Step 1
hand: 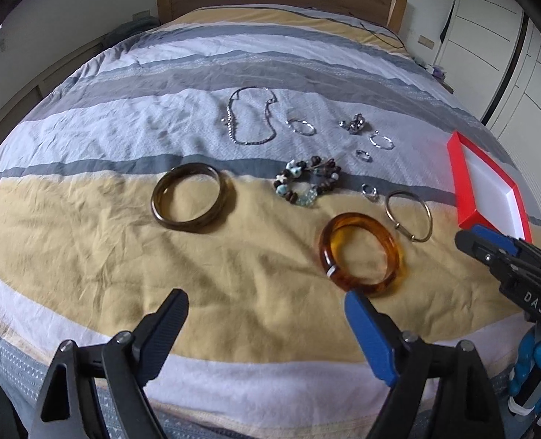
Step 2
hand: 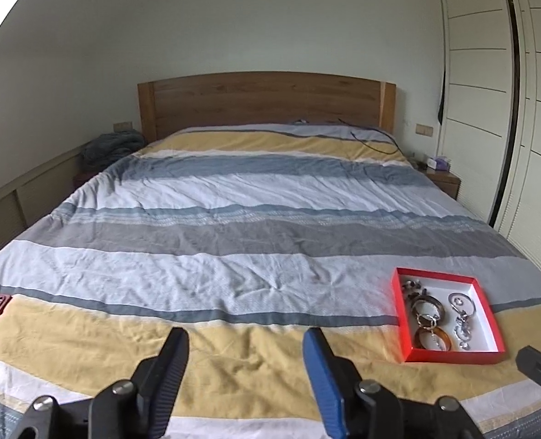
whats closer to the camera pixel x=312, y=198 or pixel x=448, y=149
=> Pixel x=312, y=198
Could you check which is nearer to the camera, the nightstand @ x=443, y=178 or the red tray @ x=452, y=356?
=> The red tray
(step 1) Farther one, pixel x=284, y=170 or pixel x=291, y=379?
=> Pixel x=284, y=170
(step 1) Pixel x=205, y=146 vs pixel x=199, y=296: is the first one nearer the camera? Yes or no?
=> No
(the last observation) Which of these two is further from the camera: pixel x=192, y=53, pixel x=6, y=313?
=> Pixel x=192, y=53
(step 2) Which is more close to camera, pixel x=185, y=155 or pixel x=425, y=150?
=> Pixel x=185, y=155
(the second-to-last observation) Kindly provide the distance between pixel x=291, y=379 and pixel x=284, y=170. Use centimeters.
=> Approx. 18.6 centimeters
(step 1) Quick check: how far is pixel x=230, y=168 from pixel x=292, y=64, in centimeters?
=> Approx. 37.8 centimeters
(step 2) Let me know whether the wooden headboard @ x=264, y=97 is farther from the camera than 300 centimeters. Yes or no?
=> No
